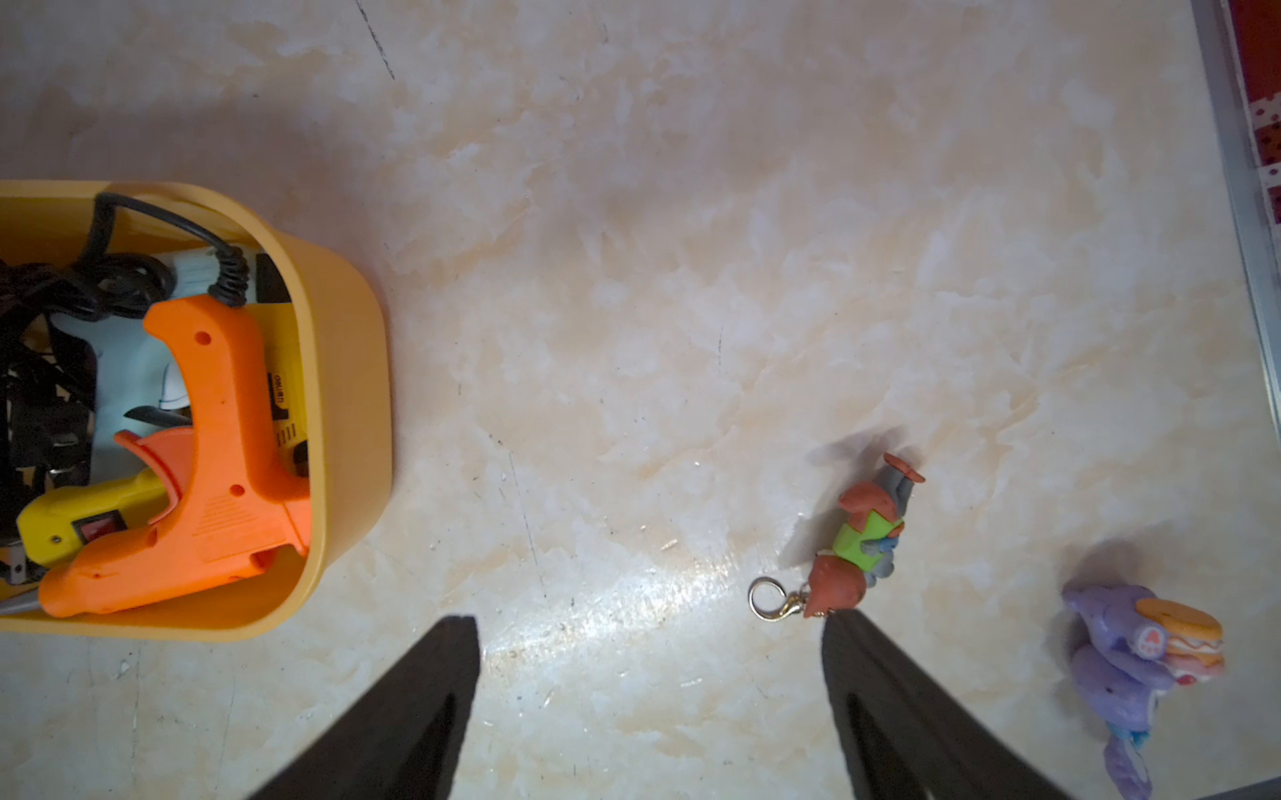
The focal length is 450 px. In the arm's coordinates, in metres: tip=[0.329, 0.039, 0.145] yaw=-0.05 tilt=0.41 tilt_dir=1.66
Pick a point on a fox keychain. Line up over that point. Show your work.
Fox keychain: at (847, 571)
Where the gripper would land: (662, 481)
Offset right in the picture ≈ 0.089 m
Offset up in the picture ≈ -0.036 m
Picture right, in the arm's axes = (cos(yaw), sin(yaw)) = (cos(-0.05), sin(-0.05)) = (0.999, -0.050)
Picture up, in the arm's axes = (-sin(yaw), cos(yaw)) = (0.050, 0.999)
Move = offset right * picture right + offset up * picture up = 0.089 * (0.999, -0.050) + (-0.036) * (0.050, 0.999) = (0.087, -0.040) m
Goal = tip + move = (0.329, 0.039) + (0.087, -0.040) = (0.416, -0.001) m
Distance to move = sqrt(0.087^2 + (-0.040)^2) = 0.096 m
Lined up before the move (within 0.02 m)? 0.096 >= 0.02, so no
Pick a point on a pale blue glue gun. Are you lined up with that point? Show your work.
Pale blue glue gun: at (140, 379)
Where the gripper would land: (662, 481)
Offset right in the picture ≈ -0.246 m
Offset up in the picture ≈ 0.049 m
Picture right, in the arm's axes = (cos(yaw), sin(yaw)) = (cos(-0.05), sin(-0.05)) = (0.999, -0.050)
Picture up, in the arm's axes = (-sin(yaw), cos(yaw)) = (0.050, 0.999)
Move = offset right * picture right + offset up * picture up = -0.246 * (0.999, -0.050) + 0.049 * (0.050, 0.999) = (-0.243, 0.061) m
Goal = tip + move = (0.329, 0.039) + (-0.243, 0.061) = (0.086, 0.100) m
Distance to move = sqrt((-0.243)^2 + 0.061^2) = 0.251 m
Lined up (within 0.02 m)? 0.251 >= 0.02, so no
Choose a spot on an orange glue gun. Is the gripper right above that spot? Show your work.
Orange glue gun: at (237, 512)
Where the gripper would land: (662, 481)
Offset right in the picture ≈ -0.172 m
Offset up in the picture ≈ -0.001 m
Picture right, in the arm's axes = (cos(yaw), sin(yaw)) = (cos(-0.05), sin(-0.05)) = (0.999, -0.050)
Picture up, in the arm's axes = (-sin(yaw), cos(yaw)) = (0.050, 0.999)
Move = offset right * picture right + offset up * picture up = -0.172 * (0.999, -0.050) + (-0.001) * (0.050, 0.999) = (-0.172, 0.008) m
Goal = tip + move = (0.329, 0.039) + (-0.172, 0.008) = (0.157, 0.047) m
Distance to move = sqrt((-0.172)^2 + 0.008^2) = 0.172 m
Lined up (within 0.02 m)? 0.172 >= 0.02, so no
